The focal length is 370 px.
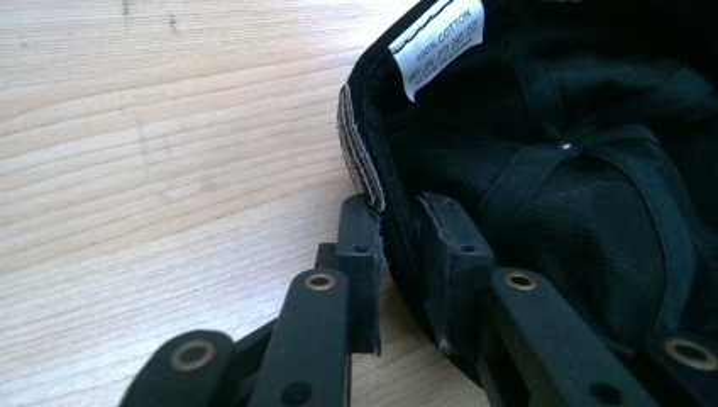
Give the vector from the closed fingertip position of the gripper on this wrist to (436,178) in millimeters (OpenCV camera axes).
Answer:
(15, -15, 3)

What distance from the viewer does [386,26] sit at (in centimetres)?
21.1

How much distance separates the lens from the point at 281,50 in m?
0.189

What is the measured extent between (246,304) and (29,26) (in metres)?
0.171

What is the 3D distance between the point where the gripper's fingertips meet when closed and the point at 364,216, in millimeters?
21

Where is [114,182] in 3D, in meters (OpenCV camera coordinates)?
(-0.094, -0.008, 0.140)

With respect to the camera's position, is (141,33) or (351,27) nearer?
(141,33)

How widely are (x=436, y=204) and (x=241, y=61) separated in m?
0.134

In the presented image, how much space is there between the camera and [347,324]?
2.52 inches

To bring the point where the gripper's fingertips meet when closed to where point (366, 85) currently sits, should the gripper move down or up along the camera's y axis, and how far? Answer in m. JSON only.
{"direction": "up", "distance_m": 0.036}

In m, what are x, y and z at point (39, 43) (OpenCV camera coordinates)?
(-0.147, -0.074, 0.168)

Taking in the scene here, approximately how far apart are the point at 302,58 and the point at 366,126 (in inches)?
4.56

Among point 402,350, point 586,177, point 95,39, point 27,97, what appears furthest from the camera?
point 95,39

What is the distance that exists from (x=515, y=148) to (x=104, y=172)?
0.502ft

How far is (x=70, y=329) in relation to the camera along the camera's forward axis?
11.4cm

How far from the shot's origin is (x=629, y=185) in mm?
98

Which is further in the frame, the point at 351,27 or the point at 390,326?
the point at 351,27

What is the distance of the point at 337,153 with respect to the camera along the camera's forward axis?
16.2cm

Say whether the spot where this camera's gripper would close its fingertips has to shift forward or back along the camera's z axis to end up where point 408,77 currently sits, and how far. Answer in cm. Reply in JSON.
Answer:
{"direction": "back", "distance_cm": 1.9}

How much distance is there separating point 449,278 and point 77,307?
0.388 ft

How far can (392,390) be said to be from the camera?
118 millimetres

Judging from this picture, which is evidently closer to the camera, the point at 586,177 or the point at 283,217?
the point at 586,177

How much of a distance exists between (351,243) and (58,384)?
0.101 m

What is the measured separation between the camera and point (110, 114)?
0.154 m

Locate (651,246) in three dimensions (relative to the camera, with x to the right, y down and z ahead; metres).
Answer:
(0.076, 0.011, 0.094)

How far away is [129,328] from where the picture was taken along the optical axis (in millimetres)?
116

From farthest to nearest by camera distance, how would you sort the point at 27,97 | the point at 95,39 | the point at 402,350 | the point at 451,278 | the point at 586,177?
the point at 95,39 > the point at 27,97 > the point at 402,350 > the point at 586,177 > the point at 451,278
